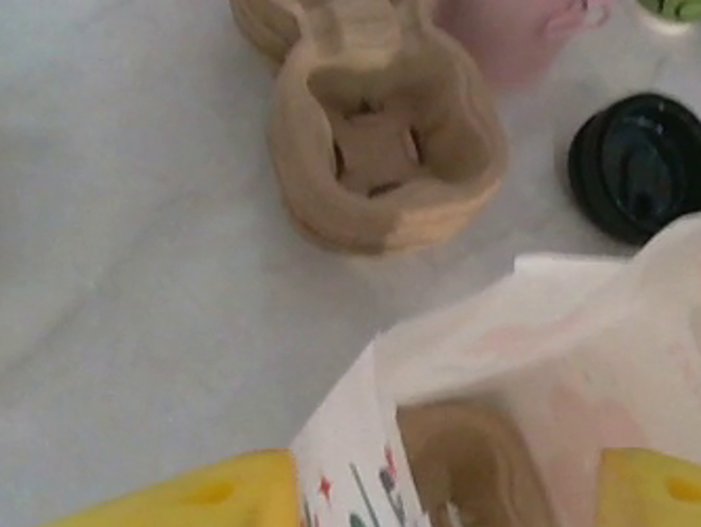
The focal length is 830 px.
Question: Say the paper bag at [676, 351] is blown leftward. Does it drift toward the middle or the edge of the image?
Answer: The middle

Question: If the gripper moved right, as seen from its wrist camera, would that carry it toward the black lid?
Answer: Yes

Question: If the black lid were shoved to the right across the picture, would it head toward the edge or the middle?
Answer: The edge

